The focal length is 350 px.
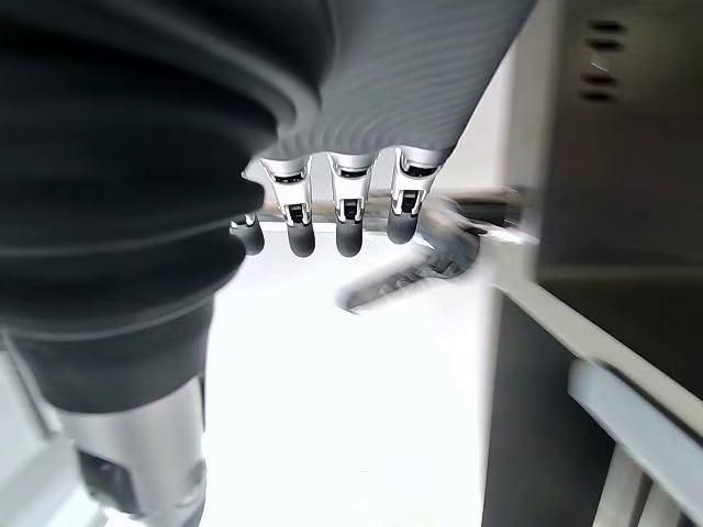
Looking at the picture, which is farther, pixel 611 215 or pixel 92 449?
pixel 611 215

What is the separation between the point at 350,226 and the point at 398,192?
3.0cm

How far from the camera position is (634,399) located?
164mm

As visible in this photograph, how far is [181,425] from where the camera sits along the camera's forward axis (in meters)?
0.070

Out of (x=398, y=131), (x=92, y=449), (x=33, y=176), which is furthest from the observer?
(x=398, y=131)

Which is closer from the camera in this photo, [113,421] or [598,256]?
[113,421]

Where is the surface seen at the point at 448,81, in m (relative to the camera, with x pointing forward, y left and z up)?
(0.074, -0.025, 0.043)

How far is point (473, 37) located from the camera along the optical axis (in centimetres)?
6.3

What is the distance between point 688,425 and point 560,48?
0.640 ft

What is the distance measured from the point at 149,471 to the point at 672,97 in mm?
292

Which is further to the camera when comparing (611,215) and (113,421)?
(611,215)

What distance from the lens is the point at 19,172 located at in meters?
0.042

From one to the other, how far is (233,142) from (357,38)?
1.08 inches

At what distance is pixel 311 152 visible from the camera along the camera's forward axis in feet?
0.312

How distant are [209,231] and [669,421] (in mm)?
202

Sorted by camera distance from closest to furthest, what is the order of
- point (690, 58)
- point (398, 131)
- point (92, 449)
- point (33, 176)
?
point (33, 176), point (92, 449), point (398, 131), point (690, 58)

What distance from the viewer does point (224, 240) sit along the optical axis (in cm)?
6.6

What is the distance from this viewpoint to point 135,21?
40mm

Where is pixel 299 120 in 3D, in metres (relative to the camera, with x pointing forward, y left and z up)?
(0.074, 0.007, 0.034)

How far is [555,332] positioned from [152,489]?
233mm

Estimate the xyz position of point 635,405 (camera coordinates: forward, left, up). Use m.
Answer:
(0.163, -0.142, -0.059)

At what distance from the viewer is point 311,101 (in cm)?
6.9

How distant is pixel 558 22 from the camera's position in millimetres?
184
